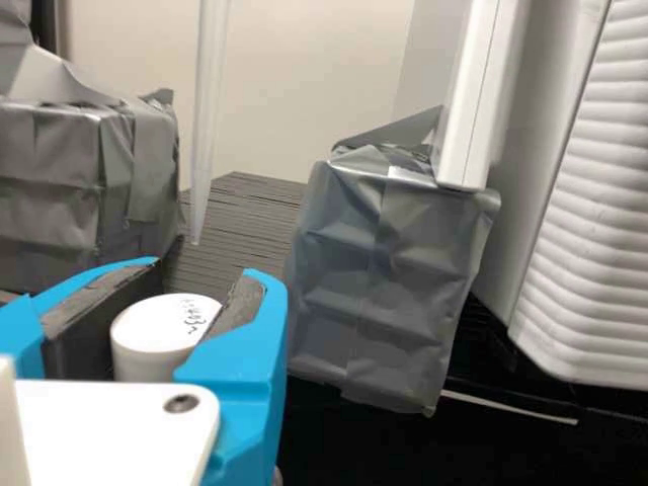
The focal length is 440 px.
### Distance of the spot at [525, 208] from the lens? Give it in cm. Digits only.
22

### is the spot at [174, 184] behind the spot at [555, 385] depth-wise
yep

### The spot at [174, 184] from the spot at [64, 178], distance? Give it in cm. Digits only.
10

### Say the depth of the spot at [64, 178]. Give it in cm. Digits only.
25

### I want to know how far the spot at [439, 404] is from the camera. Give it in cm. Digits only.
26

### Tell me the distance from the viewpoint to the spot at [46, 191]. Give it in cm. Digits only.
26

